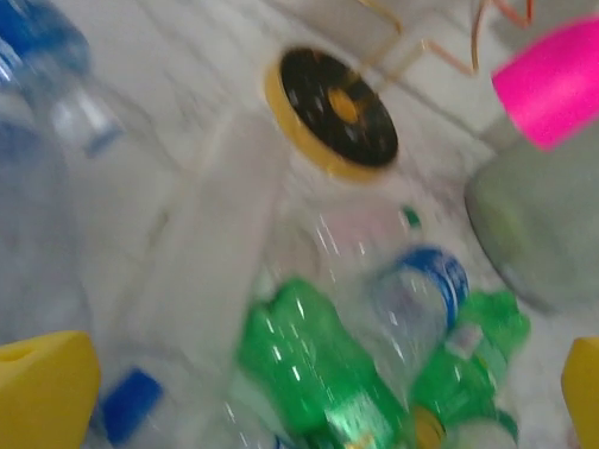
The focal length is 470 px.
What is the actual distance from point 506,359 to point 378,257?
0.13 meters

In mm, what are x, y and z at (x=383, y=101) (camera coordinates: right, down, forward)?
(102, -149, 558)

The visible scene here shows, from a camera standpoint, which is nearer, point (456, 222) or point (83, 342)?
point (83, 342)

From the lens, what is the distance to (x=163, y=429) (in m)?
0.21

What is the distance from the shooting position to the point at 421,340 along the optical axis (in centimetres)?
29.9

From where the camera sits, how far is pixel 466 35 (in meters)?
0.56

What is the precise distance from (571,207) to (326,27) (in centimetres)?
33.5

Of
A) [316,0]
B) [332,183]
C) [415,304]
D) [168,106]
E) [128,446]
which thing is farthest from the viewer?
[316,0]

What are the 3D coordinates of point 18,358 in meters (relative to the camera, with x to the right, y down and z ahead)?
(-0.049, 0.023, 0.084)

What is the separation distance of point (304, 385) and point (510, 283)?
366 mm

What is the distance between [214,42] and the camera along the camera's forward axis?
412mm

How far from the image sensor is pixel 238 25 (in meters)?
0.45

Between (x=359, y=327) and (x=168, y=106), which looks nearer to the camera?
(x=359, y=327)

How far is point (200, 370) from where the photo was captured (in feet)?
0.69

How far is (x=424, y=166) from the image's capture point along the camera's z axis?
541 millimetres

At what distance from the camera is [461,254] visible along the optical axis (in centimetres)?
49.6

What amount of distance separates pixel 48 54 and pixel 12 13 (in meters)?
0.02

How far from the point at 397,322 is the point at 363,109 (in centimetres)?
25.4

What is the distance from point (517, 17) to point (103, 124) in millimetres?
502

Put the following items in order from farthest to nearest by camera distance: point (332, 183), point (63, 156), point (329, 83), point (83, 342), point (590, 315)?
point (590, 315), point (329, 83), point (332, 183), point (63, 156), point (83, 342)

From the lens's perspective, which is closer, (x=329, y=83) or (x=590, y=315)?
(x=329, y=83)

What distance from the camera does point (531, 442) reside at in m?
0.34

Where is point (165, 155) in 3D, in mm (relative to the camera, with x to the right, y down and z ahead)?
(-90, -47, 320)
